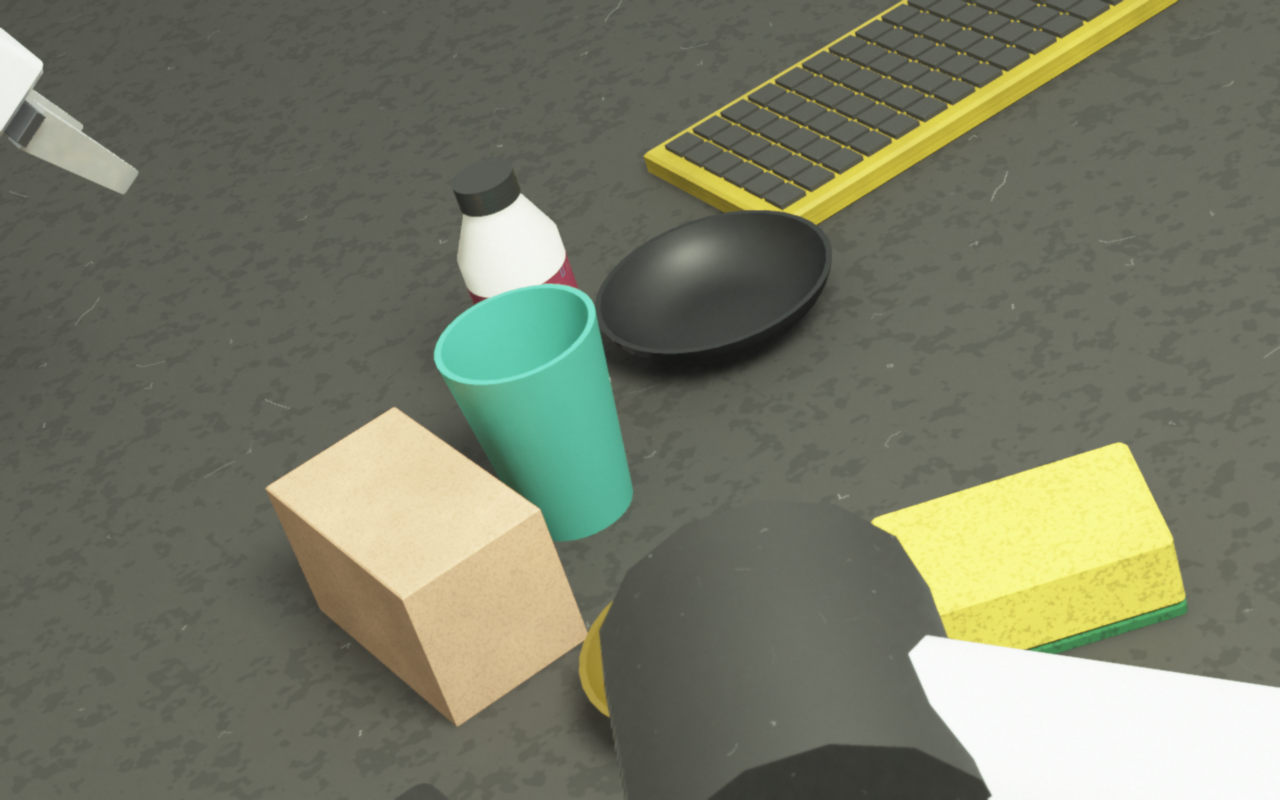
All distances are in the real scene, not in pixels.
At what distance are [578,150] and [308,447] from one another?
27.1cm

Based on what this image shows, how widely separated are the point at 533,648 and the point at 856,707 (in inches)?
19.72

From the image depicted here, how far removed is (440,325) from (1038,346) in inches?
13.12

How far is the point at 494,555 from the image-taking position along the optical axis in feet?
3.77

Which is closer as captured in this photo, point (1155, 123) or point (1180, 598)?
point (1180, 598)

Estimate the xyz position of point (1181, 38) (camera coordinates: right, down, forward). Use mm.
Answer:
(288, -192, 1462)

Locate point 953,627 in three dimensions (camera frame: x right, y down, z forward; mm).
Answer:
(124, 90, 1086)

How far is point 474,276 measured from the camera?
1.29 metres

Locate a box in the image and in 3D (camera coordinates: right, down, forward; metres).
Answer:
[429, 563], at (-0.087, 0.068, 1.143)

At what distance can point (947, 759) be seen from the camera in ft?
2.24

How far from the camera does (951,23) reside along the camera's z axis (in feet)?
4.96

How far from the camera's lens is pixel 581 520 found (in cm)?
124.7

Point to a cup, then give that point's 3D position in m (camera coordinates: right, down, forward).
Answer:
(543, 408), at (-0.042, 0.004, 1.203)

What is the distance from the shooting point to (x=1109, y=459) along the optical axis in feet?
3.70

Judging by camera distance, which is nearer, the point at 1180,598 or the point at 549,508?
the point at 1180,598

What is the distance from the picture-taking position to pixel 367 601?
46.49 inches

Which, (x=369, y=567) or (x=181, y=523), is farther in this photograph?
(x=181, y=523)

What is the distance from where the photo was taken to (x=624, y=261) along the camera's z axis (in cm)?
138.4

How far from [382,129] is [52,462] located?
319 mm
